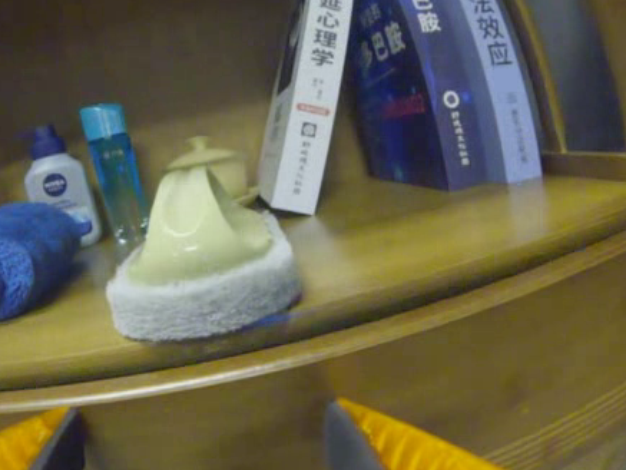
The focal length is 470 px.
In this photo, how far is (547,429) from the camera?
182mm

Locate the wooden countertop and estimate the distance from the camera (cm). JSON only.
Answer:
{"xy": [427, 240], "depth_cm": 22.5}

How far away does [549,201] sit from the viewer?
0.819ft

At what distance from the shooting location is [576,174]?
291mm

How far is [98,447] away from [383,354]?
4.11 inches

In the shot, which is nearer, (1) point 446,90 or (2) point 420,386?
(2) point 420,386

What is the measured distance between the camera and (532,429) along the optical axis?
0.179 m

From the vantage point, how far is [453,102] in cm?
32.2

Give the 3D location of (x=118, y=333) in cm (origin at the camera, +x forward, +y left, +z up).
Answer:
(16.7, 7.4, -4.4)

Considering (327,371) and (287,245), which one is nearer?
(327,371)

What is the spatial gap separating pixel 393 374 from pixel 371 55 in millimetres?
330

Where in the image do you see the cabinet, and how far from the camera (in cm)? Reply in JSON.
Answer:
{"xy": [540, 348], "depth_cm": 17.2}

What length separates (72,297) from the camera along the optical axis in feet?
0.755

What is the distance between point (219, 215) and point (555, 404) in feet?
0.576

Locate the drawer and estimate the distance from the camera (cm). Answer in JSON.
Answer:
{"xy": [168, 460], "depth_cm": 13.9}

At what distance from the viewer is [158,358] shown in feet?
0.499

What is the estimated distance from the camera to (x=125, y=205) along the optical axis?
1.336ft

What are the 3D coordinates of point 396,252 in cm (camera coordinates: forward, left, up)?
(21.6, -3.9, -0.9)

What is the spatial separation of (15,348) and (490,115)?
1.082 ft

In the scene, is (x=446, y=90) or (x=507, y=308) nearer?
(x=507, y=308)
